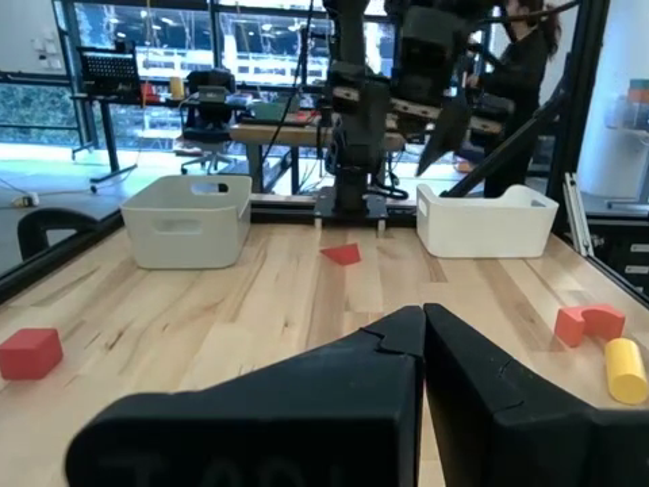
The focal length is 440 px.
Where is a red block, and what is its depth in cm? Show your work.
Location: (29, 353)
Edges: (28, 329), (28, 379)
Span in pixels = 379 - 329 = 50 px
Actual span ~ 4.1 cm
Depth = focal length * actual span / span in pixels = 440 * 4.1 / 50 = 36.1 cm
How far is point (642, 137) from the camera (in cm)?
356.8
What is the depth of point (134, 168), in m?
4.284
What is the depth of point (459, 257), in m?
0.654
